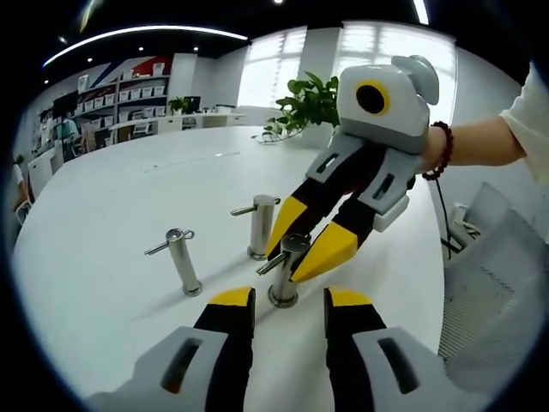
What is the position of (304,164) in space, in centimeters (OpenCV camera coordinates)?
(4.9, -12.9, 51.3)

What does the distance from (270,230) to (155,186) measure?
25.6cm

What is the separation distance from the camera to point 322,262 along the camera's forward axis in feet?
0.345

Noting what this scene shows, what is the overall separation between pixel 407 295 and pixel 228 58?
554.4 centimetres

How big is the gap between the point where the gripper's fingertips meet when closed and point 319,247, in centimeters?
3.9

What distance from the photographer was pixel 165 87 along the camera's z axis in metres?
3.065

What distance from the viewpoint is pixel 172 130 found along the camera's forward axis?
2.221 m

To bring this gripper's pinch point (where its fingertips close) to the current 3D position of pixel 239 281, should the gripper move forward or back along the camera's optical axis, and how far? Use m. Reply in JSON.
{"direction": "forward", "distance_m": 0.039}

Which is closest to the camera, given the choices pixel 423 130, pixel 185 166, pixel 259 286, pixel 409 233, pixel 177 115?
pixel 423 130

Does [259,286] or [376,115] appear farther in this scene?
[259,286]

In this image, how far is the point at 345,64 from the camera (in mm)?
1940

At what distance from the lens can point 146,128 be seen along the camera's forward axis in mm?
2861

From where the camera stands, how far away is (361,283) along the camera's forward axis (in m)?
0.172

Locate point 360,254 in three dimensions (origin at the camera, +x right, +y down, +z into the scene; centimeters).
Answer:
(9.3, 5.7, 21.3)

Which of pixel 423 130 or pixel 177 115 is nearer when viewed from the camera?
pixel 423 130

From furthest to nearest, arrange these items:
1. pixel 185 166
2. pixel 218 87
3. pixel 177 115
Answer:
pixel 218 87 → pixel 177 115 → pixel 185 166

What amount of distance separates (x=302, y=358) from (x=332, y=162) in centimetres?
15.4

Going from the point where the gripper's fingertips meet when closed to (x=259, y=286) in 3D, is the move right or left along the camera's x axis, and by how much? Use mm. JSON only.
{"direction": "left", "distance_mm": 29}

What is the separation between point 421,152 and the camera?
112 millimetres

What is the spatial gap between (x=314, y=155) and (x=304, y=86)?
0.363 m

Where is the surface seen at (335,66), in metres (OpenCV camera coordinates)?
(0.732, -2.139, 2.036)

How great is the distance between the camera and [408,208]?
382mm

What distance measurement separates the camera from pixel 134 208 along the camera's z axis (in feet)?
0.676

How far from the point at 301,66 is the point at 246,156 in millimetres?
2968

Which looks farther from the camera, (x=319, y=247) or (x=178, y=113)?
(x=178, y=113)

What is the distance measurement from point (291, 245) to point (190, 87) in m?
5.523

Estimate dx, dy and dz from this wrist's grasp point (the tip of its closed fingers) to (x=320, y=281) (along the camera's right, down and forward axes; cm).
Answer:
(3.0, 1.4, 5.3)
